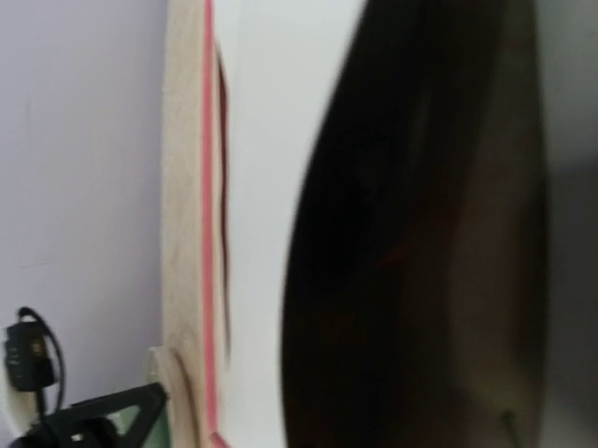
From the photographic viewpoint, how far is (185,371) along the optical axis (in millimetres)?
500

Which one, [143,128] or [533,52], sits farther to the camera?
[143,128]

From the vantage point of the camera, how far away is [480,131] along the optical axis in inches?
5.29

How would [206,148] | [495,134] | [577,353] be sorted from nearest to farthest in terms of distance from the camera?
[577,353] → [495,134] → [206,148]

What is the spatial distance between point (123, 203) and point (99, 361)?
220mm

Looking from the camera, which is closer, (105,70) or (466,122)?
(466,122)

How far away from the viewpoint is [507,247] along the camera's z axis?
0.126 metres

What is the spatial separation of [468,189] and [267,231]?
0.537 feet

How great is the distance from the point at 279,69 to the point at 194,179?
0.671 feet

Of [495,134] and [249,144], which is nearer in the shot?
[495,134]

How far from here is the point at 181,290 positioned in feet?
1.667

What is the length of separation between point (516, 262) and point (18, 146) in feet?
1.983

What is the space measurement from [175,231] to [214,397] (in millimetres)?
227

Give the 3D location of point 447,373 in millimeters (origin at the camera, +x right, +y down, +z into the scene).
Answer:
(47, 46, 139)

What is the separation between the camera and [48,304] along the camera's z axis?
0.579 metres

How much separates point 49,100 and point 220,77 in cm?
34.7

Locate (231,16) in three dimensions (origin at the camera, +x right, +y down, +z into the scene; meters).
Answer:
(-0.047, -0.155, 0.335)

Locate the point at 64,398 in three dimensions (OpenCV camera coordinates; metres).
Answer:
(-0.315, 0.238, 0.594)

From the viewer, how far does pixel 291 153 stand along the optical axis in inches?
10.07

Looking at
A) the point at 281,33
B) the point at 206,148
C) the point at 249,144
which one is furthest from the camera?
the point at 206,148

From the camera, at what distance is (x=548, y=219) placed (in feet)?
0.380

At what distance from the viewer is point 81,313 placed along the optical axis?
0.600m

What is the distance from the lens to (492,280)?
0.428 ft
